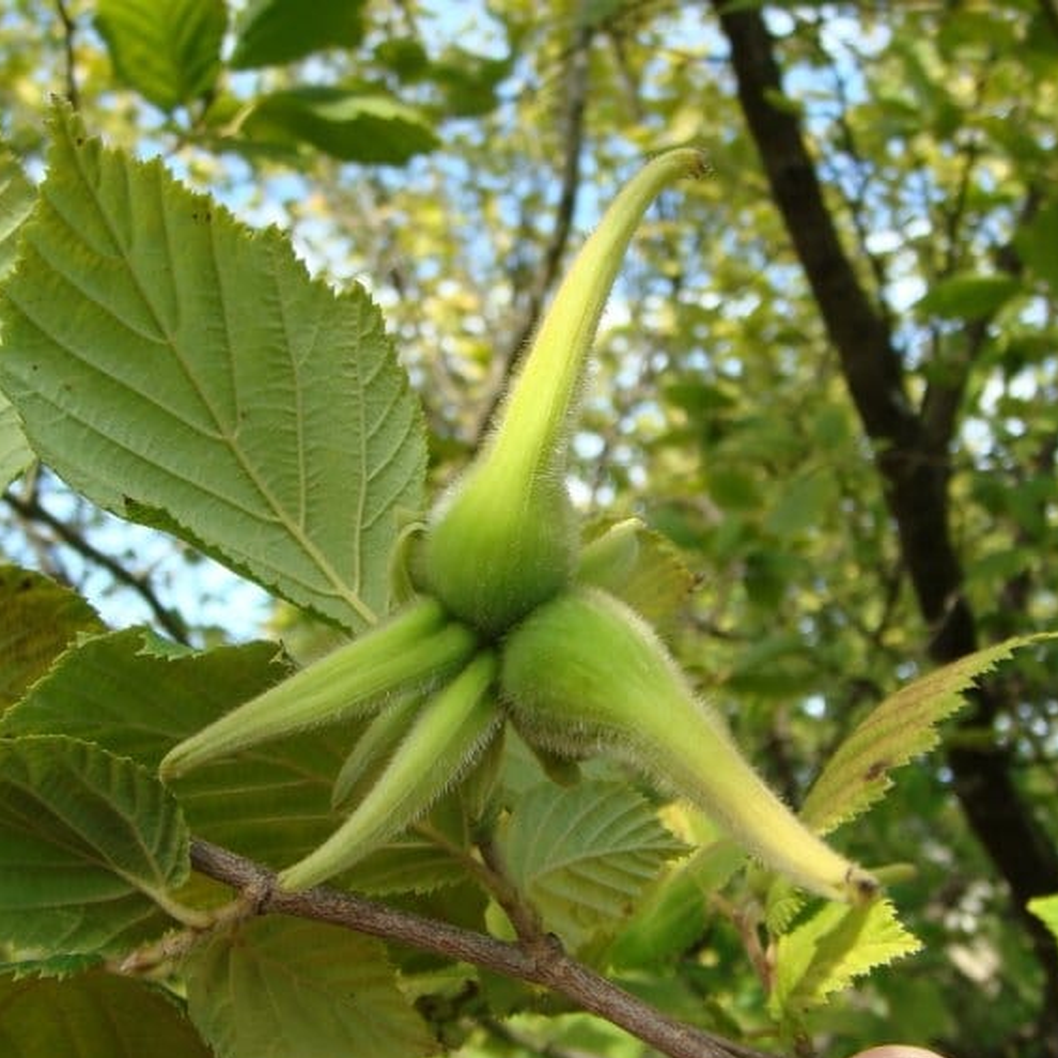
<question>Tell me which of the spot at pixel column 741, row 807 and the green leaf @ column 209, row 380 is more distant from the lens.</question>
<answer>green leaf @ column 209, row 380</answer>
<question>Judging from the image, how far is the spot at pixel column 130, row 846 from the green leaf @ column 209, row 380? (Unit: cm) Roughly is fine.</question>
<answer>5</answer>
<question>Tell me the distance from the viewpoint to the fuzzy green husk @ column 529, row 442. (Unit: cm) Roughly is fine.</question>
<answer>19</answer>
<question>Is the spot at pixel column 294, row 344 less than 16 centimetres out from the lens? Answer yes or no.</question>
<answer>No</answer>
